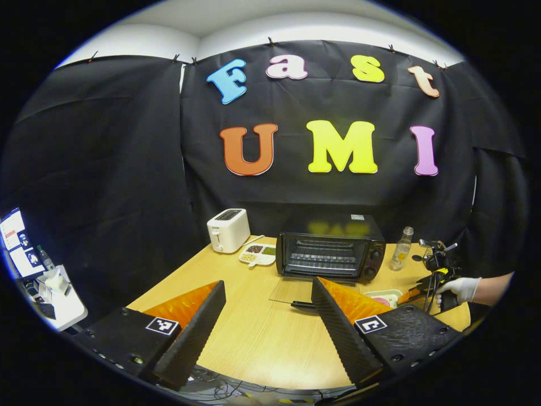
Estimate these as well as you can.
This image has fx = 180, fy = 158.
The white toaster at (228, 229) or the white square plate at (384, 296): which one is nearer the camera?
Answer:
the white square plate
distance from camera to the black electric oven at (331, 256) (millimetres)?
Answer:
592 millimeters
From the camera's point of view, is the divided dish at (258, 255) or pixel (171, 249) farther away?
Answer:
pixel (171, 249)
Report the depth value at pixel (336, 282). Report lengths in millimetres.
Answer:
512 millimeters
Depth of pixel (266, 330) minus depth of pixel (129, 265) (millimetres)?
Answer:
-290 millimeters
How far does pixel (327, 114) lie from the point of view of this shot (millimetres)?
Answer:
739 millimeters
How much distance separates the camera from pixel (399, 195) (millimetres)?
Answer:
713 millimeters
